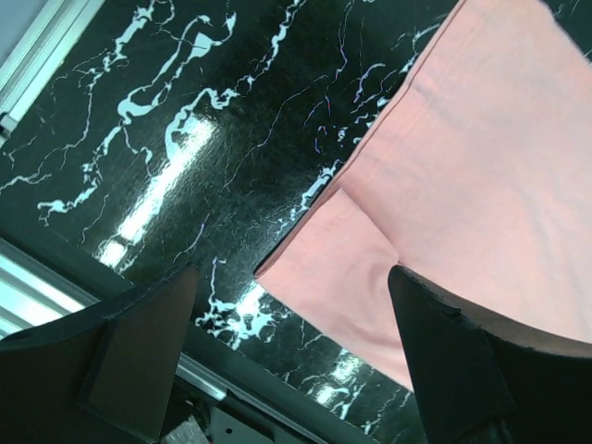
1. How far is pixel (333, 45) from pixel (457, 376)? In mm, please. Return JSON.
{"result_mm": 279}
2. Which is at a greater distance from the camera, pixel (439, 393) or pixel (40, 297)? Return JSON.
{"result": "pixel (40, 297)"}
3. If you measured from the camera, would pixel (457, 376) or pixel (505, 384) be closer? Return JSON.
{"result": "pixel (505, 384)"}
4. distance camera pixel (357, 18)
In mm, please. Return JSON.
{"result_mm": 293}
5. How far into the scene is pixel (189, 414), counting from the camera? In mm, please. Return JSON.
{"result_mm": 312}
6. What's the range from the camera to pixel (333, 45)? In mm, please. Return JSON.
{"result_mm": 296}
